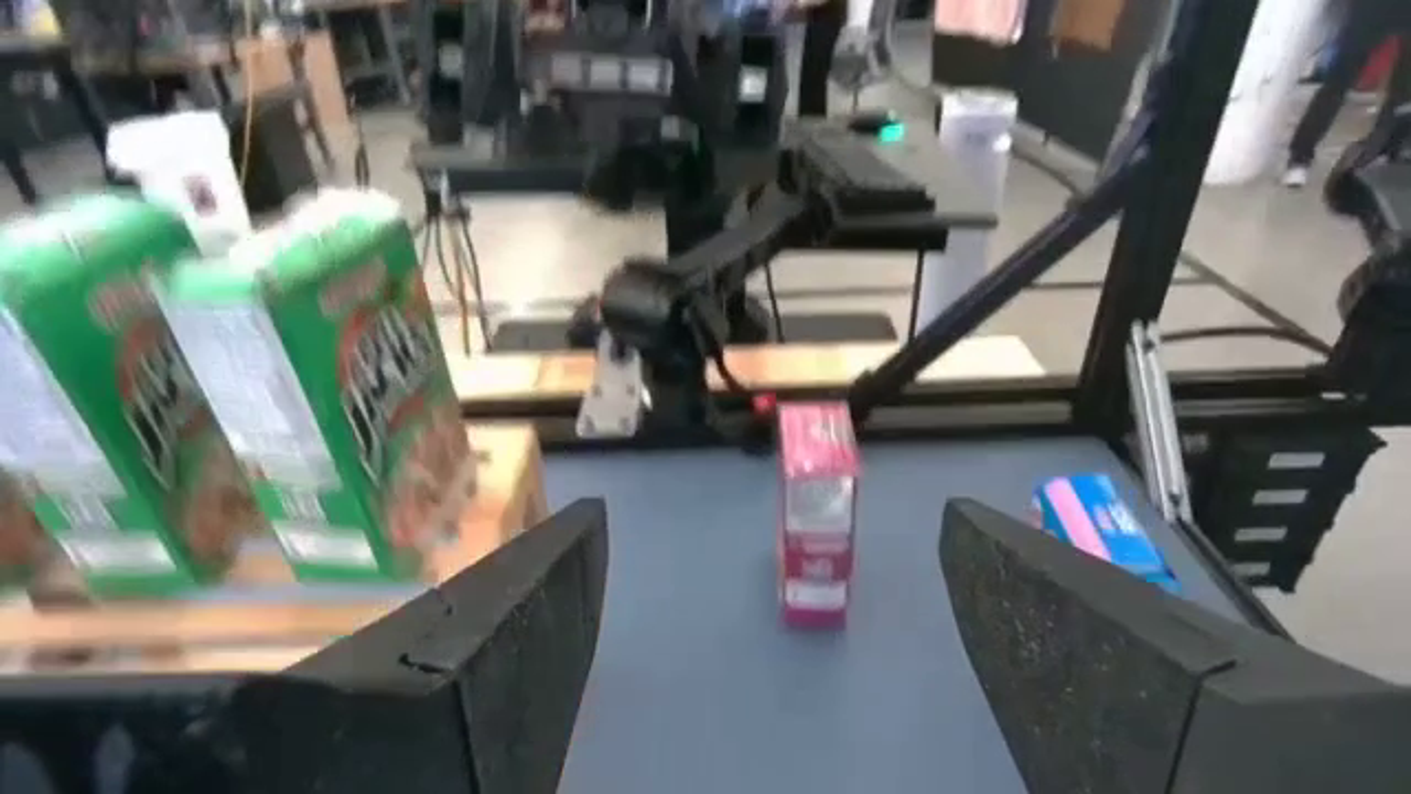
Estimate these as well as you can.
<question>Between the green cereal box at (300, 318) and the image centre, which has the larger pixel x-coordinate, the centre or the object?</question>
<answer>the centre</answer>
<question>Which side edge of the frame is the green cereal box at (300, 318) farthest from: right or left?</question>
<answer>right</answer>
